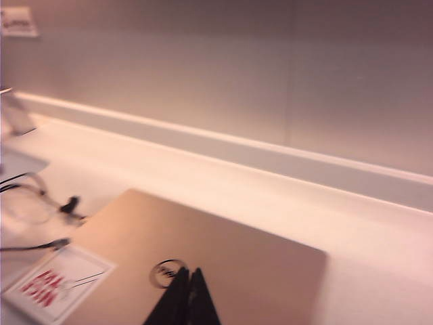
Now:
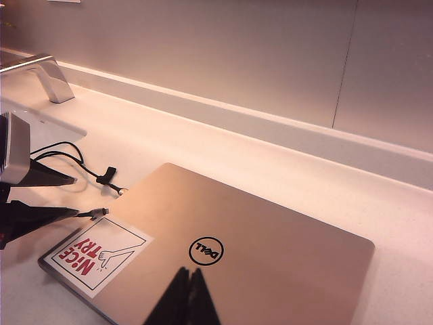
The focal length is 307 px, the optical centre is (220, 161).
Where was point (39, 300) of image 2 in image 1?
out of view
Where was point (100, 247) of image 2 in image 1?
[63, 277]
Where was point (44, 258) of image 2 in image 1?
[5, 293]
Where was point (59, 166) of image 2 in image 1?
[20, 198]
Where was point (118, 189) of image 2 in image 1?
[81, 218]
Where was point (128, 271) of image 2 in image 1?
[91, 299]
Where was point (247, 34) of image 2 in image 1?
[202, 63]
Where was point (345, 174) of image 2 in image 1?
[301, 188]
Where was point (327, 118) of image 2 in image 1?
[280, 138]
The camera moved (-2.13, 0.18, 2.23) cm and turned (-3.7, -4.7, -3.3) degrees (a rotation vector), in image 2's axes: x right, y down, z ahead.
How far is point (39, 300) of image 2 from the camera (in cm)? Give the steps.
Match in image 1: out of view, so can't triangulate
Estimated depth ≈ 33.5 cm
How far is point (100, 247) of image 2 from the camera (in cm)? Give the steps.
Match in image 1: (63, 277)
Lens distortion: small
Corrected for the turn = (63, 277) rotated by (3.7, 4.7, 3.3) degrees = (91, 243)
Shift in x = 91 - 100 = -9 px, too small to triangulate
Estimated depth ≈ 36.7 cm
